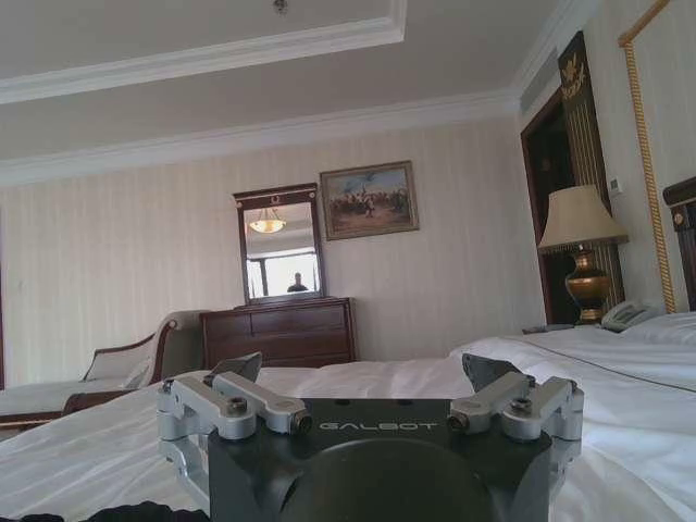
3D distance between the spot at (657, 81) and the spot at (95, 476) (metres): 2.4
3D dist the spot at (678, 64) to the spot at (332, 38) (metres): 1.9
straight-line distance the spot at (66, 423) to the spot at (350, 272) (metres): 2.7
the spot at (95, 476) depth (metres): 0.7
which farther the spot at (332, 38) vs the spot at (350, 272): spot at (350, 272)
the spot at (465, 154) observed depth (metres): 3.6
